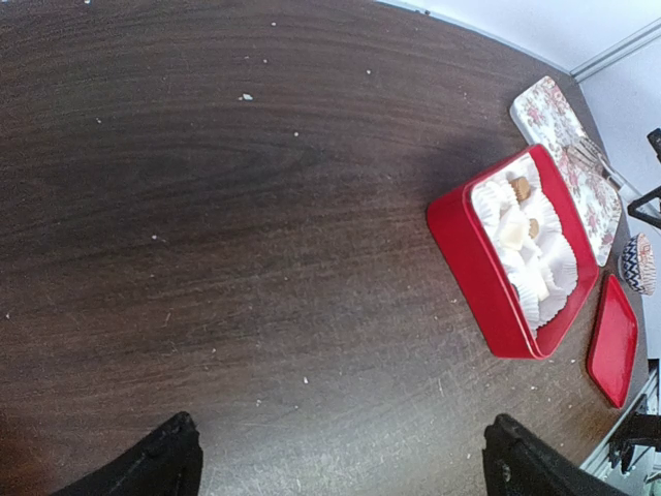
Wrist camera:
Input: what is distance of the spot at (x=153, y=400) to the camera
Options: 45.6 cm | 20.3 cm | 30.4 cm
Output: 20.3 cm
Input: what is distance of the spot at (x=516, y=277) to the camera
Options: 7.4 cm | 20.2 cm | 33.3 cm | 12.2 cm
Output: 33.3 cm
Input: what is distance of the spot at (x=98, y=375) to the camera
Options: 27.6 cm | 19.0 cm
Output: 19.0 cm
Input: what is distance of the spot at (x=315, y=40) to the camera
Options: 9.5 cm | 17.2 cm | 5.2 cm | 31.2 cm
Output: 31.2 cm
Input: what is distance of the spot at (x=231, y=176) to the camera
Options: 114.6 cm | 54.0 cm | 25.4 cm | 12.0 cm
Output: 25.4 cm
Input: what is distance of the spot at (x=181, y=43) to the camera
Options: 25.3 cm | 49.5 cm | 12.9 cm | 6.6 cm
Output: 25.3 cm
